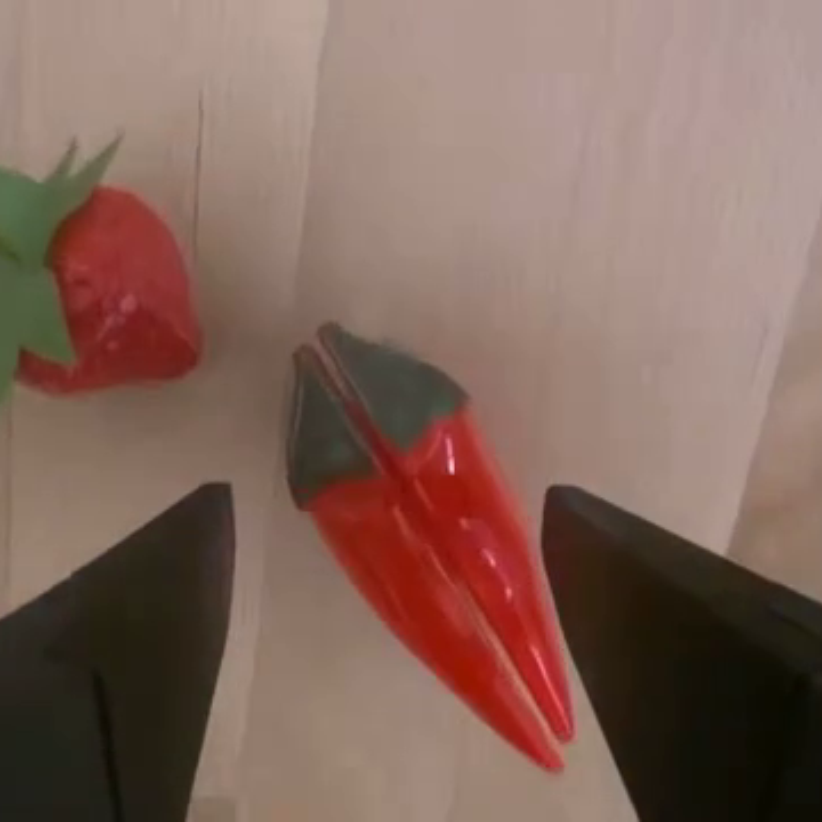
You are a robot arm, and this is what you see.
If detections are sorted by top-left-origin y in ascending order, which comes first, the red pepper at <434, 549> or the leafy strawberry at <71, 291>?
the leafy strawberry
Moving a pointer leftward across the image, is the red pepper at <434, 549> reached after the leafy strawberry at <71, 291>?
no
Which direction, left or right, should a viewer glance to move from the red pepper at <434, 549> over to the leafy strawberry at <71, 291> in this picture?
left
